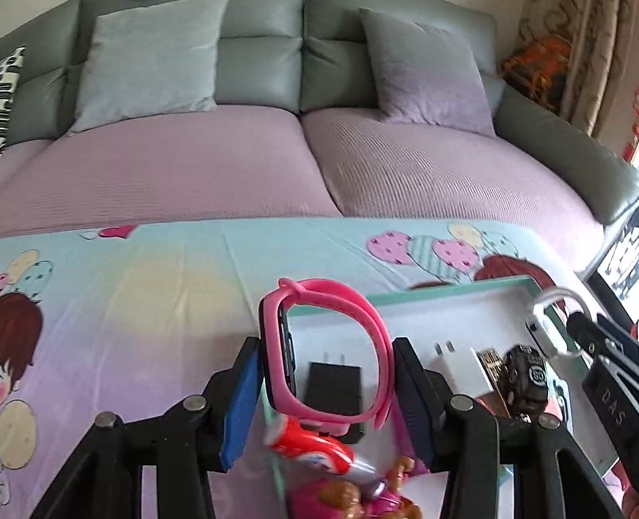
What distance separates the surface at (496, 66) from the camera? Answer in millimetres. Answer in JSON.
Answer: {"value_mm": 943}
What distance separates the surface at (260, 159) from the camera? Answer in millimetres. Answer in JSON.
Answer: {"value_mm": 497}
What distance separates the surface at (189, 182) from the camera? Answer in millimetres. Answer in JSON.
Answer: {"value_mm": 422}
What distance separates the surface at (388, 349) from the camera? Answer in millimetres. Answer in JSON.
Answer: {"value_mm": 114}
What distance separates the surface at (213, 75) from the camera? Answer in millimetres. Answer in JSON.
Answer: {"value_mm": 657}
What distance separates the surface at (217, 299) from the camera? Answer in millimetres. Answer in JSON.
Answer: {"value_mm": 263}
